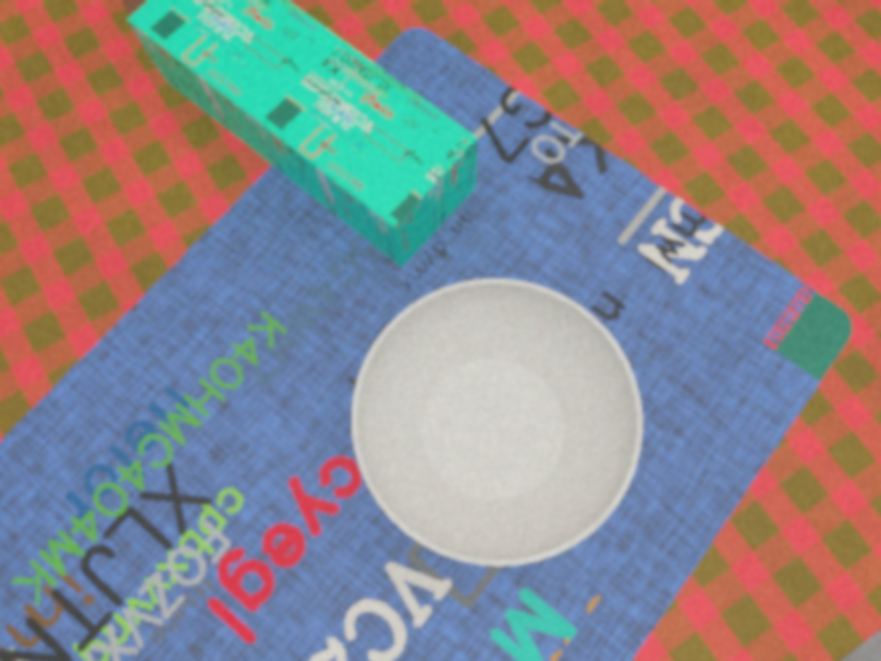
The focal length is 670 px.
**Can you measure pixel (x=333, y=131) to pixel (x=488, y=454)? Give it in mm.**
150

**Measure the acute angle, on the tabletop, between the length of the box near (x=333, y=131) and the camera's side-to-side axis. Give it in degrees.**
40

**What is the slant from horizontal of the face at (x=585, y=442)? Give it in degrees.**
43

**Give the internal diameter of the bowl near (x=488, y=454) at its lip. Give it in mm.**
106

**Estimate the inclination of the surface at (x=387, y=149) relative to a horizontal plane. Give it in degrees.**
0

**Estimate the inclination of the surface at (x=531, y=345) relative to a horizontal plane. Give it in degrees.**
43

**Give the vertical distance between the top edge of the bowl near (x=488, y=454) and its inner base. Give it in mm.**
32

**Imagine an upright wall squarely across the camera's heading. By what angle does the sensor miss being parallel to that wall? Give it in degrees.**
72

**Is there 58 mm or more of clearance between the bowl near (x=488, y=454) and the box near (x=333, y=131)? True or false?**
False.

